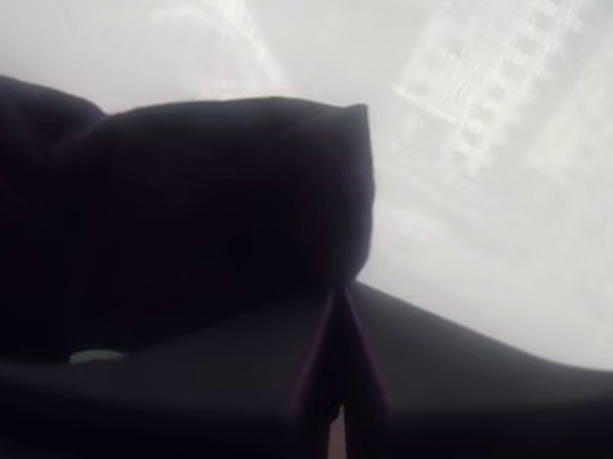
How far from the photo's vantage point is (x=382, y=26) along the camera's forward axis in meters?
0.381

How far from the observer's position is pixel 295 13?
0.399 m

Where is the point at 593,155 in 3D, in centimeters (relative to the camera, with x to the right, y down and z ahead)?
(22.5, -5.3, 36.7)

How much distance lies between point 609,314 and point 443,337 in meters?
0.450

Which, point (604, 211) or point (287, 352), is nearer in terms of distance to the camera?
point (287, 352)

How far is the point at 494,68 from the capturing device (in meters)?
0.367

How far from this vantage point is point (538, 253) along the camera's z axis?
0.426m

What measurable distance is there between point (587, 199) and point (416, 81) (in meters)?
0.172

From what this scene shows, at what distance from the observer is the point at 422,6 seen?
36.2cm

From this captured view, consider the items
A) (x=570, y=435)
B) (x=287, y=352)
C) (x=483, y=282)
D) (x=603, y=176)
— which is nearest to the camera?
(x=570, y=435)

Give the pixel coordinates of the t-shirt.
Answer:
(219, 202)

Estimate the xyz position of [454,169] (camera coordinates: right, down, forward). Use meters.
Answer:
(0.120, -0.048, 0.416)

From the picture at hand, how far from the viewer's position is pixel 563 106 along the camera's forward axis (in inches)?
14.17

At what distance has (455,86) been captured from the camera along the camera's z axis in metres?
0.385

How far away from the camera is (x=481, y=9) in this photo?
0.347 metres

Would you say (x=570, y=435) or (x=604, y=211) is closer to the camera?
(x=570, y=435)

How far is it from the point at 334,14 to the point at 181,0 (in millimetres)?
145

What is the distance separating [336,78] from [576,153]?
0.669 feet
